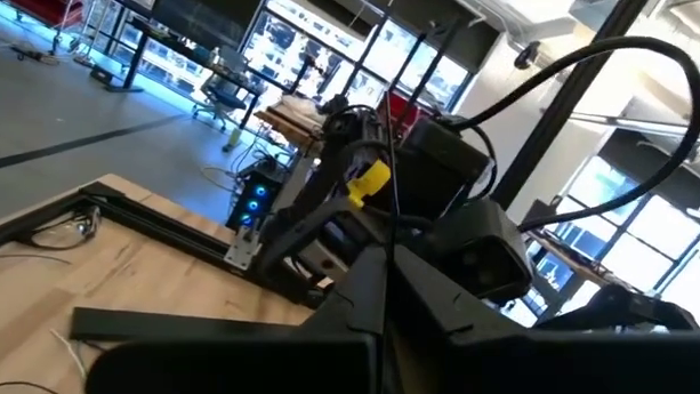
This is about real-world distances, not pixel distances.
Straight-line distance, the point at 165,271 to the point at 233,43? That's roughly 4.5 m.
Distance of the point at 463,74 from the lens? It's 4.7 m away.
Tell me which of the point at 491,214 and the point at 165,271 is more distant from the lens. The point at 165,271, I'd say.
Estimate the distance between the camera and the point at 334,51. About 4.6 m from the camera.
